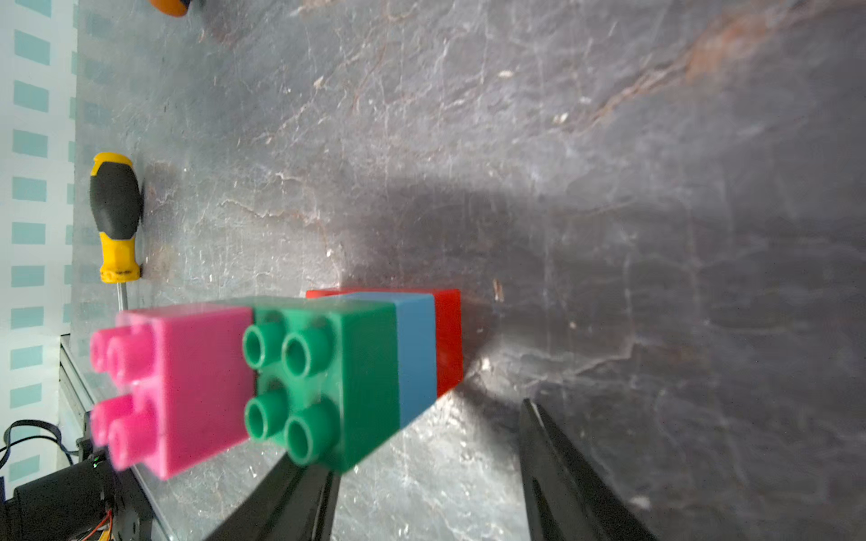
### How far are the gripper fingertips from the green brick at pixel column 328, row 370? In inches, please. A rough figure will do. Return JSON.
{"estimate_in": 2}

